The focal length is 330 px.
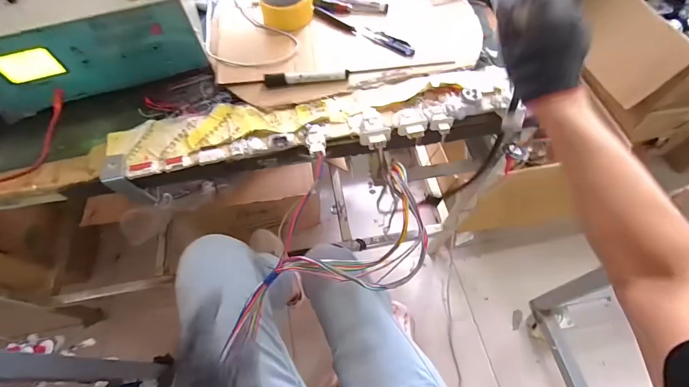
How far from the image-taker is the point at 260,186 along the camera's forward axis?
0.83m

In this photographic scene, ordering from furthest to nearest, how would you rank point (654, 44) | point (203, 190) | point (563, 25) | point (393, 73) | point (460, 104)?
point (654, 44)
point (203, 190)
point (393, 73)
point (460, 104)
point (563, 25)

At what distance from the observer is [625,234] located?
30.7 cm

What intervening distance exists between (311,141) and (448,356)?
92.1 centimetres

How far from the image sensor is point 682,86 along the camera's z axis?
890 mm

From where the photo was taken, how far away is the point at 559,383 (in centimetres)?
98.5

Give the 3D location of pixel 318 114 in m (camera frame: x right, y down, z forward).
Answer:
(-0.039, -0.118, 0.492)

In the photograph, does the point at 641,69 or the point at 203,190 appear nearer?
the point at 203,190

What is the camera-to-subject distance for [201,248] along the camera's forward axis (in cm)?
49.6

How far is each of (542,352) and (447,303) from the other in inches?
12.23

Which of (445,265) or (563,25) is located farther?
(445,265)

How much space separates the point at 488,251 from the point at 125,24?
115.8 centimetres

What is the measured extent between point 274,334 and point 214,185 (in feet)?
1.40

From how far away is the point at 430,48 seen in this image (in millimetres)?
546

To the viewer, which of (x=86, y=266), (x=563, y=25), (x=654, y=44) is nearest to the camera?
(x=563, y=25)

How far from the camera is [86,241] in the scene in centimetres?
113.5

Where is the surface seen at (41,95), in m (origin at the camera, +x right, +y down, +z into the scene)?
(-0.469, -0.152, 0.510)

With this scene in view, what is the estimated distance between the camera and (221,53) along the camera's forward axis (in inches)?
21.85

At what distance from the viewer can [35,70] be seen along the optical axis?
465 mm

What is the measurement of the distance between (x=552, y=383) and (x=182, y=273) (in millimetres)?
1112

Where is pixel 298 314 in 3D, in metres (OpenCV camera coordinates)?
(-0.157, 0.410, 1.115)

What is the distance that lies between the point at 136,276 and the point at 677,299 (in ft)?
4.63

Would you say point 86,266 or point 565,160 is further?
point 86,266
